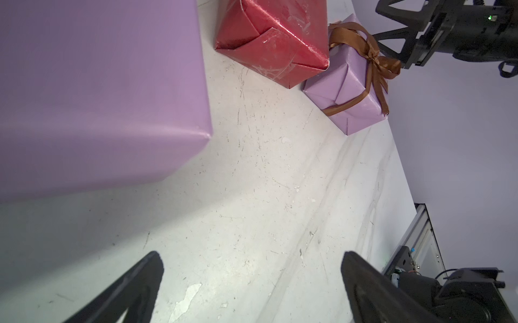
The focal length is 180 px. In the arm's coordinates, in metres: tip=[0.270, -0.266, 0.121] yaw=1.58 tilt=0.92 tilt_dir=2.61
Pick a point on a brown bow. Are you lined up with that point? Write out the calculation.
Brown bow: at (384, 67)
Where the gripper would land if lowered vertically: (196, 240)
Offset right in the image ≈ 0.286 m
Offset up in the image ≈ 0.259 m
Image right, in the arm's axes = (cos(yaw), sin(yaw)) = (cos(1.58), sin(1.58)) = (-0.009, 1.000)
Image up, in the arm's axes = (-sin(yaw), cos(yaw)) = (-1.000, -0.009)
Move = offset right · image right + offset up · image up = 0.286 · (-0.009, 1.000) + 0.259 · (-1.000, -0.009) = (-0.262, 0.284) m
Goal = tip + move = (0.270, -0.266) + (-0.262, 0.284) = (0.008, 0.018) m
Length of the move = √((-0.262)² + 0.284²) = 0.386 m
Lined up (within 0.02 m)? 0.386 ≥ 0.02, so no
